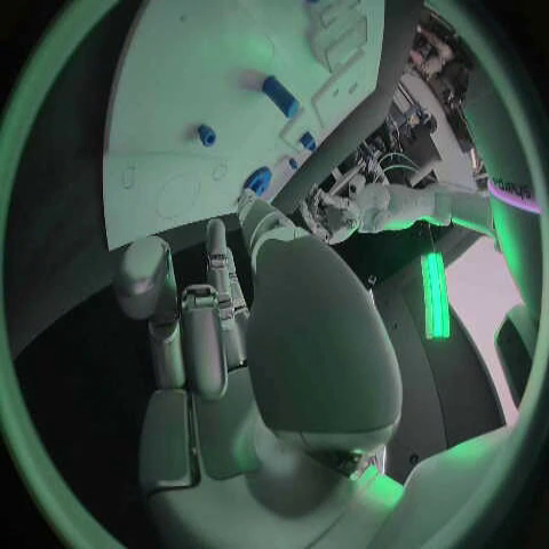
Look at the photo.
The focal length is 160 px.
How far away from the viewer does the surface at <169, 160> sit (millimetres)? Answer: 117 mm
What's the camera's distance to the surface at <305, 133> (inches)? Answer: 9.0 in
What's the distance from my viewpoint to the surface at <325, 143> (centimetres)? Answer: 33.2 cm
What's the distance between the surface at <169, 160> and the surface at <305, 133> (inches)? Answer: 9.0 in
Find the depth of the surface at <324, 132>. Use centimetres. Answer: 26.9 cm
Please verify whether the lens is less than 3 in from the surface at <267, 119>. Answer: no
